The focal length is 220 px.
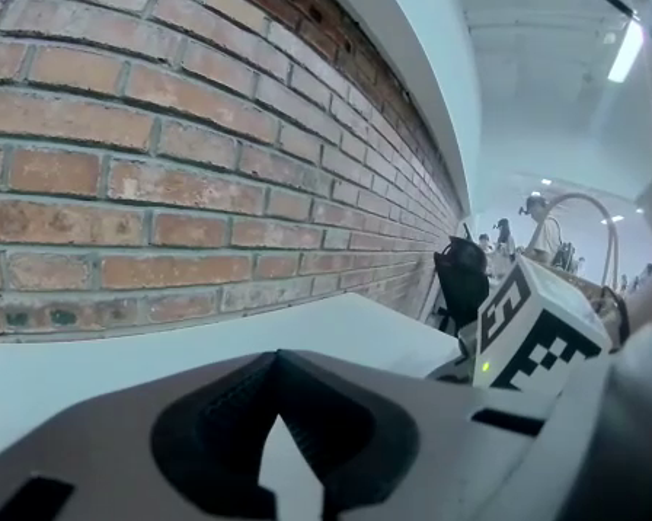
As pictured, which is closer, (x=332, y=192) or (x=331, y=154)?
(x=331, y=154)

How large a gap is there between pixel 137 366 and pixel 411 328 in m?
0.558

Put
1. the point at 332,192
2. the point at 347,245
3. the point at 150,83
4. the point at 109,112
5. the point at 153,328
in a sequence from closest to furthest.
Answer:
the point at 109,112, the point at 150,83, the point at 153,328, the point at 332,192, the point at 347,245

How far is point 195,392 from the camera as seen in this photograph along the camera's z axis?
6.0 centimetres

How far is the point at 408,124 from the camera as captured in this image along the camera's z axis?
29.46 inches

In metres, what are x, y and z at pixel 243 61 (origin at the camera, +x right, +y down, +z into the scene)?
(-0.107, -0.297, 0.237)

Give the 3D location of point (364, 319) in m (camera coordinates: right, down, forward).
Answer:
(0.094, 0.141, 0.535)

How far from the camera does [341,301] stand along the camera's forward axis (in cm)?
60.8

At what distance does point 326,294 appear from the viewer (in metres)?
0.604

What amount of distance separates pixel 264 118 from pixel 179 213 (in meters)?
0.201

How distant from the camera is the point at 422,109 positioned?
72.5cm

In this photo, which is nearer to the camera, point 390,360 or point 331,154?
point 390,360

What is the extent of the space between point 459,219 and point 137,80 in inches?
129.17

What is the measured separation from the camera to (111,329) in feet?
0.659

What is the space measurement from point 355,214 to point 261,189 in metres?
0.325

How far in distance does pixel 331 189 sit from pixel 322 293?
10.42 inches

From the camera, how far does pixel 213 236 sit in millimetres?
292

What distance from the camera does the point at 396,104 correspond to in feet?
2.105

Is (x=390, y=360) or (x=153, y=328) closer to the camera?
(x=153, y=328)

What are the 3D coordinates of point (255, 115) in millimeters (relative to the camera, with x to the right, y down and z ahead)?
(-100, -225, 285)

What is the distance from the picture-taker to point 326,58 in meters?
0.359

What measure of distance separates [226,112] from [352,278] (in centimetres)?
56.7

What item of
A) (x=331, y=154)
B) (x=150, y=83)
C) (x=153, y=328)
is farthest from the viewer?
(x=331, y=154)
